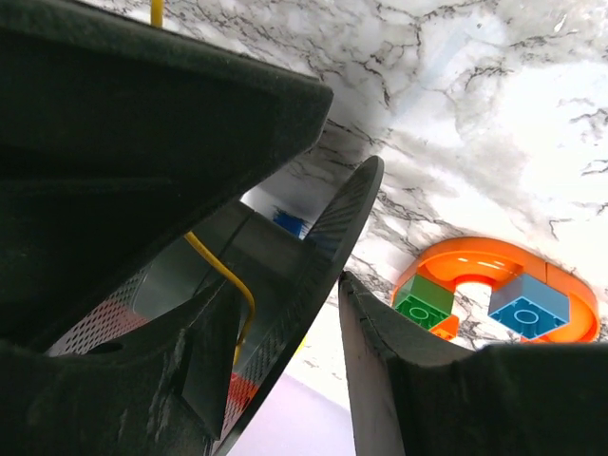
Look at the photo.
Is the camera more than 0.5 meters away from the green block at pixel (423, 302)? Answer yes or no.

No

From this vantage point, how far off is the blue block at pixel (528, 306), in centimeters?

22.3 centimeters

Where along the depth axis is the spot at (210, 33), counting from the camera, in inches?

8.7 inches

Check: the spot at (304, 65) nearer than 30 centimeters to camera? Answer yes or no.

Yes

